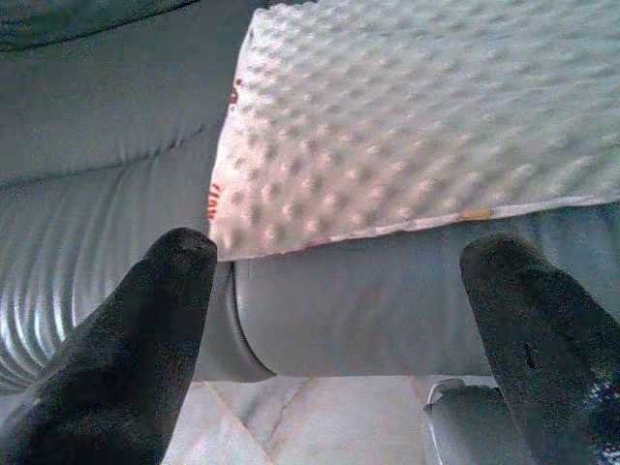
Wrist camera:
Q: So is the point at x=184, y=362 further from the camera than 2 inches, would you say? Reply YES or NO.
A: YES
Q: nearer the camera? the point at x=337, y=53 or the point at x=531, y=183
A: the point at x=531, y=183
Q: How far off is the point at x=531, y=183 from the point at x=302, y=191? I need it in inches. Round it. Don't use digits.
A: five inches
Q: The point at x=184, y=362 to the point at x=383, y=427, how far? I need it in inches. Round it. Don't use digits.
A: twenty-five inches
